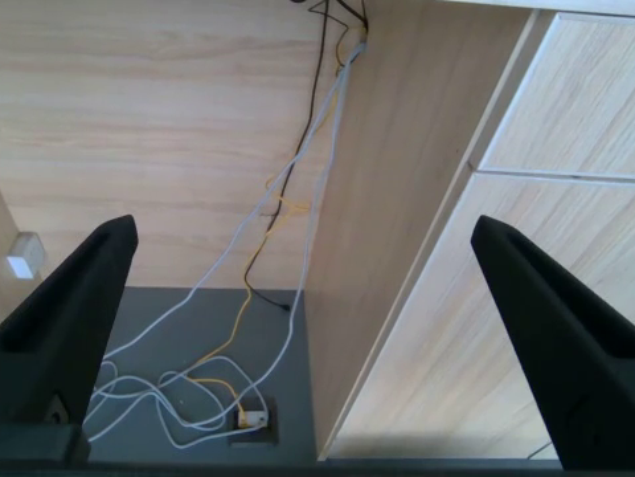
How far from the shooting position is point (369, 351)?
2.098ft

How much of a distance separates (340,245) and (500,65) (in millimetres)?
509

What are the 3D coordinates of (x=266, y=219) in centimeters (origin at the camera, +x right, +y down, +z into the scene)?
(-12.1, -4.2, 105.3)

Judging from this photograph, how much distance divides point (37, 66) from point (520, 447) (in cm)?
113.6

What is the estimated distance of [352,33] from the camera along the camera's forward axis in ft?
2.501

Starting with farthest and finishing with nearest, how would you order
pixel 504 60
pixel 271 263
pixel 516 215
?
pixel 271 263 > pixel 516 215 > pixel 504 60

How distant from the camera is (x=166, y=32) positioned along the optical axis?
74.8cm

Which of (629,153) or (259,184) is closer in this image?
(629,153)

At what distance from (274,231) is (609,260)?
28.60 inches

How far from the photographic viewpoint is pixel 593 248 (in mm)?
452

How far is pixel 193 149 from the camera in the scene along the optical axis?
908 millimetres

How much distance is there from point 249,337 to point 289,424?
0.234m

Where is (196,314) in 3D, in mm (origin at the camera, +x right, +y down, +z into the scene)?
(-318, 203, 1149)

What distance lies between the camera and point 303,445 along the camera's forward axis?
0.989m

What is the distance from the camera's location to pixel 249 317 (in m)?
1.162

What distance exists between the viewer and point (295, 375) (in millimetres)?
1087

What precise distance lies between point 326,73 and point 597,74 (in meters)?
0.558

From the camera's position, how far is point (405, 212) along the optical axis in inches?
21.25

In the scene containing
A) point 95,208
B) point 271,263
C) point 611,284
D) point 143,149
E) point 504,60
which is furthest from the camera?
point 271,263

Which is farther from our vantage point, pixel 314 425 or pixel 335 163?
pixel 314 425

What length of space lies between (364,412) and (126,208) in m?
0.689

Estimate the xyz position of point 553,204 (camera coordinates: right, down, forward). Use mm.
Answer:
(199, -28, 404)

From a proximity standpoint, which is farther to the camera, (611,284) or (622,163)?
(611,284)
